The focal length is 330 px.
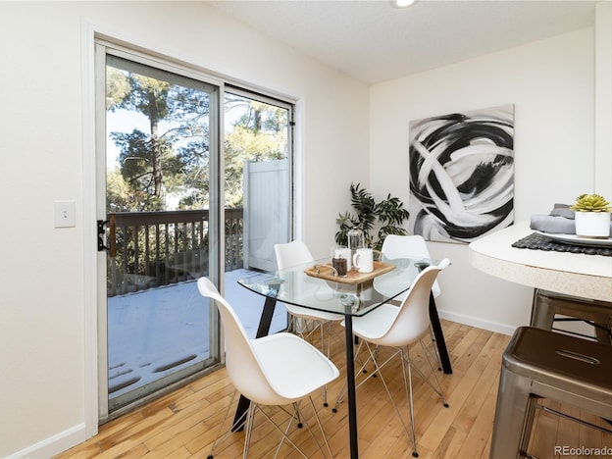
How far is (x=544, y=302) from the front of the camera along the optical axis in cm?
166

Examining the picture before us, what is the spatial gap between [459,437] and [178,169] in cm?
230

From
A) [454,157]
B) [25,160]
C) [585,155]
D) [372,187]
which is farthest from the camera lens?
[372,187]

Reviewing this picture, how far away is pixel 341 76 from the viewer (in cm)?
343

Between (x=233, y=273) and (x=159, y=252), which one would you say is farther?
(x=233, y=273)

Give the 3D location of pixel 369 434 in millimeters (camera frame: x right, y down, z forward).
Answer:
(336, 1092, 1737)

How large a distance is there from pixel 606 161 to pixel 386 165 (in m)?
1.89

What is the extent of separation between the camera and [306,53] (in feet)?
9.80

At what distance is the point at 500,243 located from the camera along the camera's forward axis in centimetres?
114

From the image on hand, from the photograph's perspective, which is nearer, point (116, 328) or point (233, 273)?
point (116, 328)

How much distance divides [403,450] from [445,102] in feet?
10.0

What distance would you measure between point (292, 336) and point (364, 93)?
3022 mm

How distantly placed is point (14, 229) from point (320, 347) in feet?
7.21

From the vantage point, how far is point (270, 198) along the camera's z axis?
295 cm

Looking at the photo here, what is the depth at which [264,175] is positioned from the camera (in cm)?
287

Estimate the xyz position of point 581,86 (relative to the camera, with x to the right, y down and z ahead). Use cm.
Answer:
(218, -113, 261)

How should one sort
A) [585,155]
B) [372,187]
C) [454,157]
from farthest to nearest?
[372,187]
[454,157]
[585,155]

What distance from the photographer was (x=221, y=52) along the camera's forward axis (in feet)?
7.62

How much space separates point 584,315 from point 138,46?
2720mm

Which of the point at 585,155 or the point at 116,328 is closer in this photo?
the point at 116,328

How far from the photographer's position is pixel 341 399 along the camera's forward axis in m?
2.04

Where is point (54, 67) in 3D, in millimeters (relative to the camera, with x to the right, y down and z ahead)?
(-1217, -785, 1572)

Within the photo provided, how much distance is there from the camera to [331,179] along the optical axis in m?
3.36
